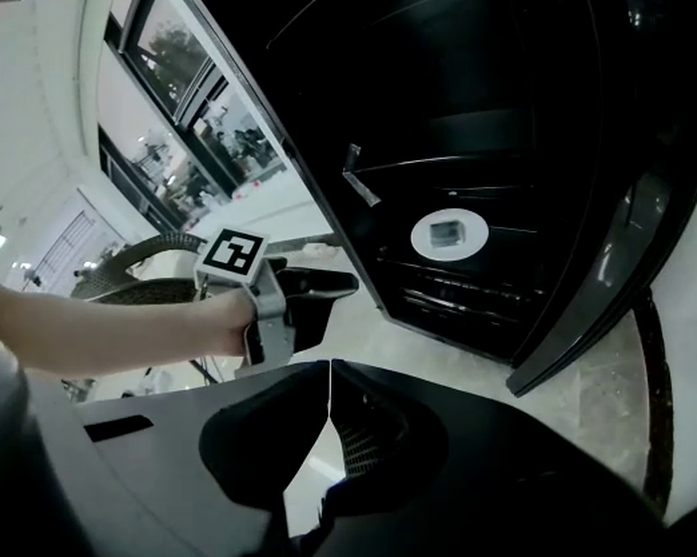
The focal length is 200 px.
### Straight-line distance, the plate @ (450, 235) to pixel (154, 184)? I need it in centimeters. Leave out the unit.
300.9

### What's the camera's distance to the plate @ (450, 235)? I need it in centimeters. Leave out the unit.
37.3

### Is it the case that pixel (289, 142) is closer to the camera than pixel (313, 175)?
Yes.

### I'd like the distance from the camera to pixel (339, 301). I need it in centimeters. Leave out the unit.
77.6

